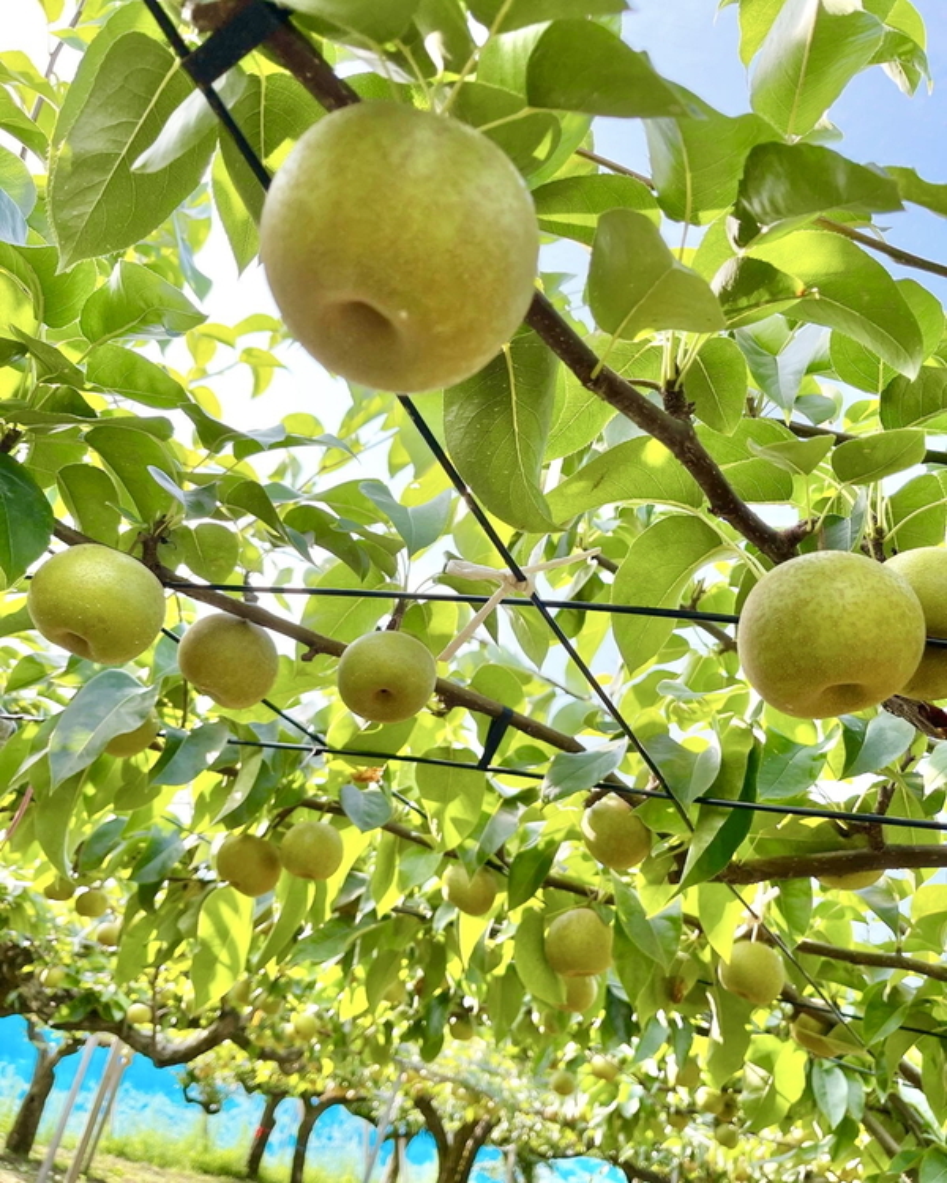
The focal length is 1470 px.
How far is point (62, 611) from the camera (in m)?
0.87
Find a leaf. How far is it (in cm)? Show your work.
Pixel: (114, 150)
Opposite edges: (92, 257), (152, 38)
Size in the image = √((152 − 92)² + (257 − 38)²) = 227 px
Actual size ≈ 10.1 cm
Distance from the camera = focal length × actual size ÷ size in the image = 1470 × 10.1 ÷ 227 = 65.4 cm
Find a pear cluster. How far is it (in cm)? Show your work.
Pixel: (845, 631)
Opposite edges: (741, 656), (946, 608)
Size in the image = √((946 − 741)² + (656 − 608)²) = 211 px
Actual size ≈ 10.2 cm
Distance from the camera = focal length × actual size ÷ size in the image = 1470 × 10.2 ÷ 211 = 71.1 cm
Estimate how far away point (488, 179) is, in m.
0.52
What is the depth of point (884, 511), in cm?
88.1
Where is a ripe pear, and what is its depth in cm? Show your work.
Pixel: (400, 248)
Opposite edges: (330, 115), (466, 377)
Size in the image = √((466 − 330)² + (377 − 115)²) = 295 px
Actual size ≈ 10.4 cm
Distance from the camera = focal length × actual size ÷ size in the image = 1470 × 10.4 ÷ 295 = 51.8 cm
